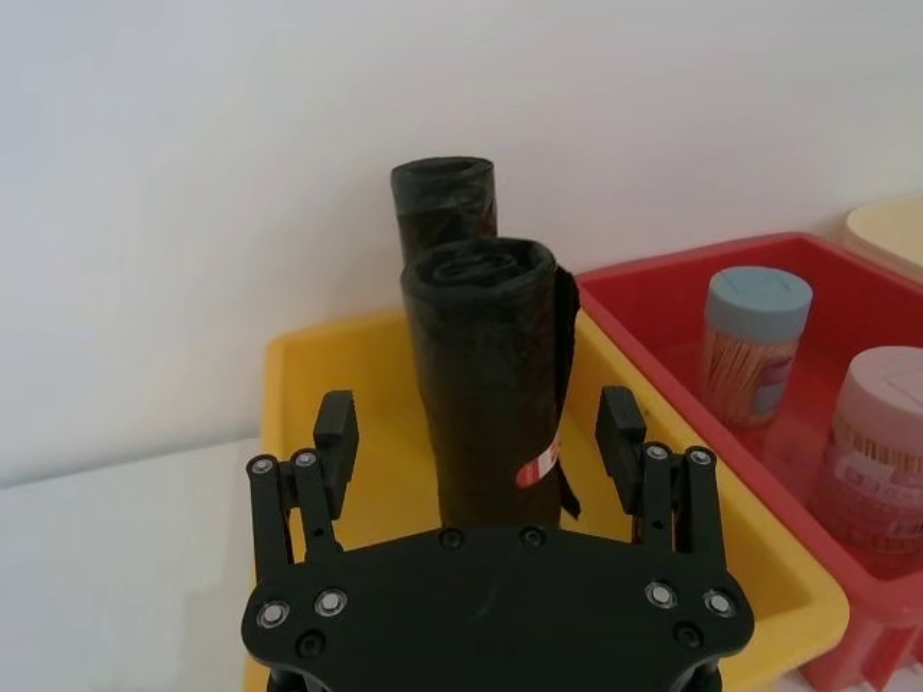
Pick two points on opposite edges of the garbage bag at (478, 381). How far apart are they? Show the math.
True size ≈ 4.8 cm
Edges: (419, 382), (568, 381)
Apparent size = sqrt((568 - 419)^2 + (382 - 381)^2) = 149 px
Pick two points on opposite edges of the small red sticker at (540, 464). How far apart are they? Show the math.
True size ≈ 2.0 cm
Edges: (518, 484), (559, 447)
Apparent size = sqrt((559 - 518)^2 + (484 - 447)^2) = 55 px
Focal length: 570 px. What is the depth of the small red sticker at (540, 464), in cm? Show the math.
Distance from the camera = focal length * true size / apparent size = 570 * 2.0 / 55 = 20.7 cm
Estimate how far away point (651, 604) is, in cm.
10.2
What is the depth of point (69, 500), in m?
0.32
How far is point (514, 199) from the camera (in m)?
0.34
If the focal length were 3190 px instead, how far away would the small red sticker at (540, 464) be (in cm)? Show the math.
Distance from the camera = focal length * true size / apparent size = 3190 * 2.0 / 55 = 116.0 cm
